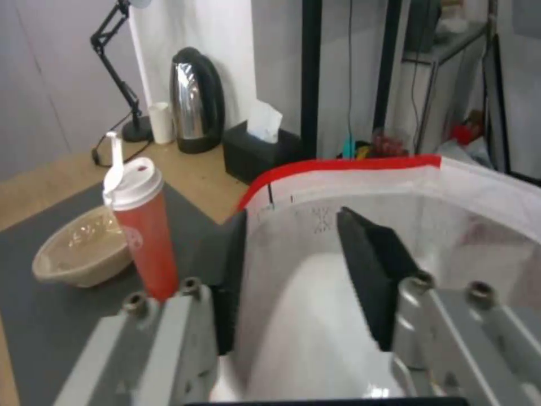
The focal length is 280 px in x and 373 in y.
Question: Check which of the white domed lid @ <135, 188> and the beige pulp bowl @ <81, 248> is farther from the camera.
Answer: The beige pulp bowl

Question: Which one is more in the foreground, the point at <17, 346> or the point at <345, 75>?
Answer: The point at <17, 346>

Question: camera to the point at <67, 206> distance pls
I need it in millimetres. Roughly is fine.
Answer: About 737mm

